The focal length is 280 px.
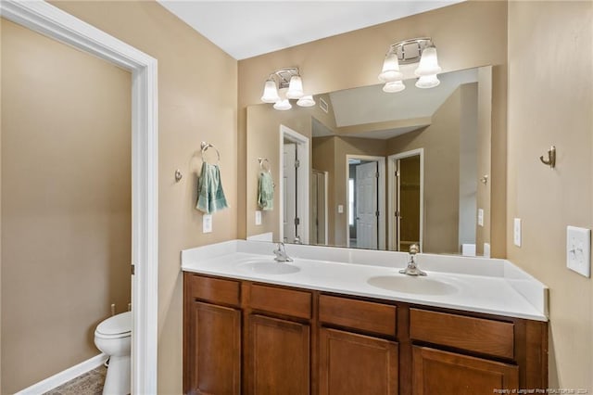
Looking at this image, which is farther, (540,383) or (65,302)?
(65,302)

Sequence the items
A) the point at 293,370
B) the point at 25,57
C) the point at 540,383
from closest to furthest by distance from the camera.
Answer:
1. the point at 540,383
2. the point at 293,370
3. the point at 25,57

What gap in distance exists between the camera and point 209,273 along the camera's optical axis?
5.50ft

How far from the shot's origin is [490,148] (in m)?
1.54

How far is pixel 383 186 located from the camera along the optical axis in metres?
1.92

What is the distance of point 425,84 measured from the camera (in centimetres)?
169

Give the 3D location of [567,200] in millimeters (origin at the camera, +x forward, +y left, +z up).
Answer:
(853, -820, -10)

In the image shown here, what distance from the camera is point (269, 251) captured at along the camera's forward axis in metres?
2.12

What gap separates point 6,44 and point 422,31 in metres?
2.52

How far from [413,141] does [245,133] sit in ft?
4.12

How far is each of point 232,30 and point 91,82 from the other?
3.99ft

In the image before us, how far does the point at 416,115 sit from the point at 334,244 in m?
1.00

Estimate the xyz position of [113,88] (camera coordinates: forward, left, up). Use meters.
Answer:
(2.33, 1.51, 0.90)

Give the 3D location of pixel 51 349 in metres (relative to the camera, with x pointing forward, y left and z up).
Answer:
(1.94, 1.69, -1.04)

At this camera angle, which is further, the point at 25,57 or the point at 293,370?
the point at 25,57

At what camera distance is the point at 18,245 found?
178 centimetres

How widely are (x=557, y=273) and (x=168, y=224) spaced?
1.79 metres

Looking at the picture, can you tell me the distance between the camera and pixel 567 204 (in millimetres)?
853

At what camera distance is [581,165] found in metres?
0.78

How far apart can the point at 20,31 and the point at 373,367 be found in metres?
2.82

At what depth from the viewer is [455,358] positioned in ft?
3.73

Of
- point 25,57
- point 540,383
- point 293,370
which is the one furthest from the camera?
point 25,57

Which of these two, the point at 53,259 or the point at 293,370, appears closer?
the point at 293,370
